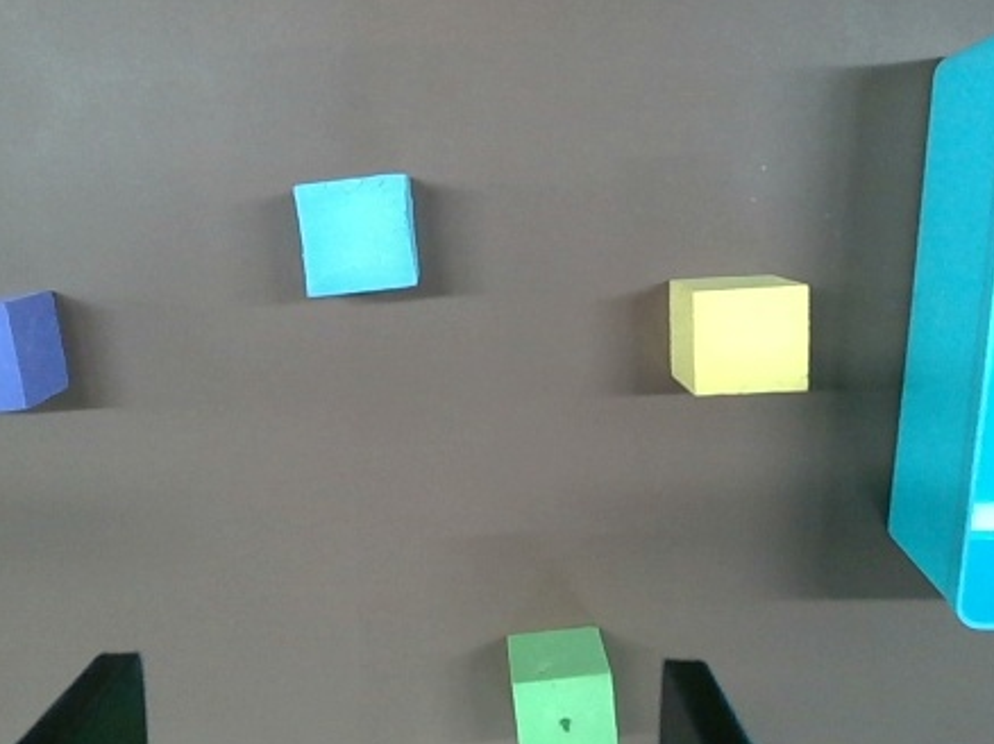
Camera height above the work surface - 53.9 centimetres
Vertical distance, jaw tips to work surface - 39.0 centimetres
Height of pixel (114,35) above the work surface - 0.0 centimetres
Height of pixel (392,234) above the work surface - 6.0 centimetres
